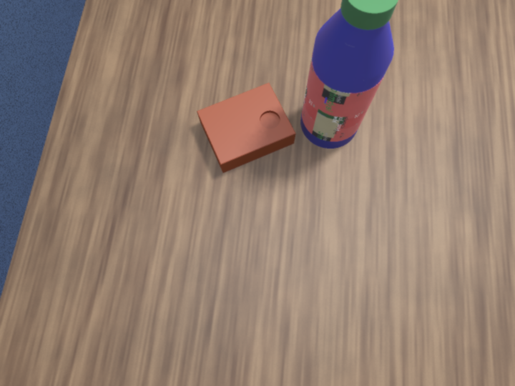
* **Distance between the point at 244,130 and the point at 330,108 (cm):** 8.1
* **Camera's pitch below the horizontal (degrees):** 72
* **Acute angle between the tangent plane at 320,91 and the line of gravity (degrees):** 0
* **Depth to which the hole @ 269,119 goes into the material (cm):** 0.4
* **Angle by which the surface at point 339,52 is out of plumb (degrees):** 23
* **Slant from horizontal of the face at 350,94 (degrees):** 89
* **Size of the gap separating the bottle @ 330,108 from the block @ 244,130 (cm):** 1.2
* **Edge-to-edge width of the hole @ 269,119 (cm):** 1.8
